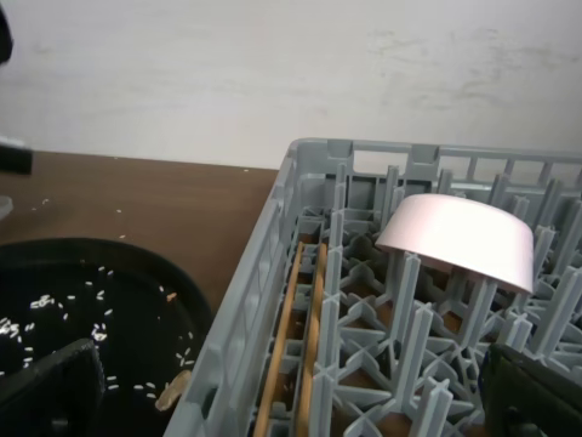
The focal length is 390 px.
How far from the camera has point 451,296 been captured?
0.349 metres

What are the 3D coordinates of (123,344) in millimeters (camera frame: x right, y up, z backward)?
(-135, -101, -313)

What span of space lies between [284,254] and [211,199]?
0.220 meters

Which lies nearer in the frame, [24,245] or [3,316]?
[3,316]

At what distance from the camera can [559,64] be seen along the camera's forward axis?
50.9 cm

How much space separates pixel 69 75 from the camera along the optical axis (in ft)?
2.065

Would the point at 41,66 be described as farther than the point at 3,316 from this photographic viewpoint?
Yes

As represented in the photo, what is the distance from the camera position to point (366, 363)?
0.929 feet

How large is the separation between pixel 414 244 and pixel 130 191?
0.436 m

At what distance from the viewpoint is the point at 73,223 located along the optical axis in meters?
0.486

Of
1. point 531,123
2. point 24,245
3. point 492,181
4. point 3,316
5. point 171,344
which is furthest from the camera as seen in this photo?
point 531,123

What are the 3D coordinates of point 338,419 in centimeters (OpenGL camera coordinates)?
(3.0, -12.6, -24.6)

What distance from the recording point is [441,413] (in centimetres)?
18.1

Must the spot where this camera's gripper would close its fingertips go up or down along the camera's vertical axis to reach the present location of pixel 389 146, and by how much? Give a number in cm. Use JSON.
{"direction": "up", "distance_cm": 11.7}

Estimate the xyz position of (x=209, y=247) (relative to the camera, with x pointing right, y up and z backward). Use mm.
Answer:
(-93, -32, -446)

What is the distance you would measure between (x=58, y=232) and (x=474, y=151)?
1.620ft

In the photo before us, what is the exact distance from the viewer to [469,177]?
1.479 ft

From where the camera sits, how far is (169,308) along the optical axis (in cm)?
34.9

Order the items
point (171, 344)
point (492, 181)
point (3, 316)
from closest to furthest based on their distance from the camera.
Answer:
point (171, 344)
point (3, 316)
point (492, 181)

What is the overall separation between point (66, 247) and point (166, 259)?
4.58 inches

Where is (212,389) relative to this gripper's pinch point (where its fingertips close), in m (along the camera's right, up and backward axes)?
(-0.036, -0.047, -0.093)

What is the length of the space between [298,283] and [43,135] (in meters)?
0.590

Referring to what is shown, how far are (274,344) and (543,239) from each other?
0.735 feet

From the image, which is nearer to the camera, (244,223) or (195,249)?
(195,249)

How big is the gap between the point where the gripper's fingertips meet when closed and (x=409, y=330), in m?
0.158

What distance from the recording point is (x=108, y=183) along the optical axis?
0.588 metres

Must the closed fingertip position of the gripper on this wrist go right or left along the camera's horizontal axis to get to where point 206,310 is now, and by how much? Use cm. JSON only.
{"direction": "left", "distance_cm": 7.0}
